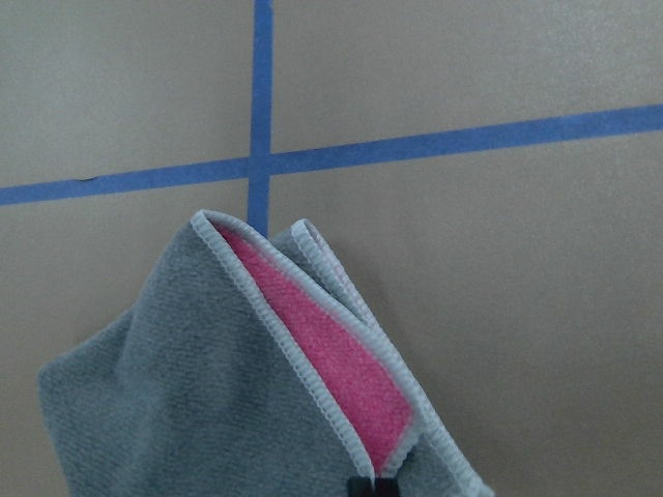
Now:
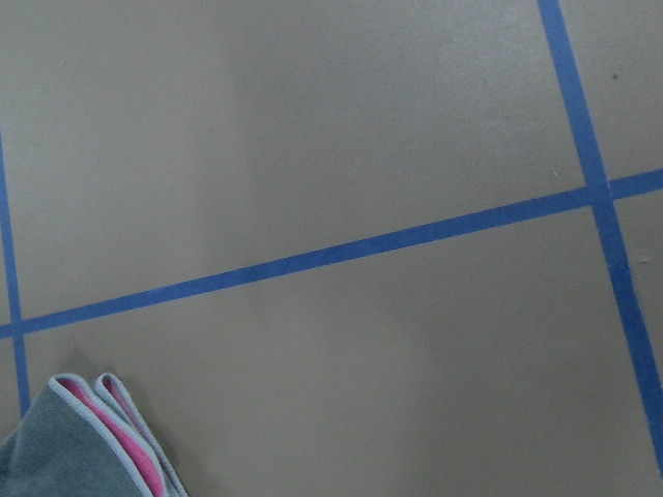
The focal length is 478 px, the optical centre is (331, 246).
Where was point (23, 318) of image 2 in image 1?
[271, 152]
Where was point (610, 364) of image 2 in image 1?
out of view
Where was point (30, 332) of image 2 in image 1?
[279, 174]
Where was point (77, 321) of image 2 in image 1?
[379, 163]
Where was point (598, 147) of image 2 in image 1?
out of view
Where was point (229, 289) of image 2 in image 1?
out of view
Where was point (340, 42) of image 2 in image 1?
out of view
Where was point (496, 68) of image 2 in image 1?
out of view
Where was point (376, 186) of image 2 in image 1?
out of view
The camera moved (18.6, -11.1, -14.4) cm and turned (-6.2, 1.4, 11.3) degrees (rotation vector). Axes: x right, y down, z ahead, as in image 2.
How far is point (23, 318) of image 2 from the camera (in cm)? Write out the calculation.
Match in image 1: (271, 152)
Lens distortion: small
Corrected for the turn = (271, 152) rotated by (6.2, -1.4, -11.3) degrees = (234, 112)
Shift in x = 234 - 23 = 211 px
Pixels from centre = 234 - 331 = -97 px
Depth = (focal length × move right - pixels from centre × move ahead) / shift = (478 × 18.6 - (-97) × (-14.4)) / 211 = (8890.8 - 1396.8) / 211 = 7494 / 211 = 35.5 cm
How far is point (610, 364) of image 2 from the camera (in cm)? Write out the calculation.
Match in image 1: out of view, so can't triangulate
Depth by eye ≈ 24.2 cm
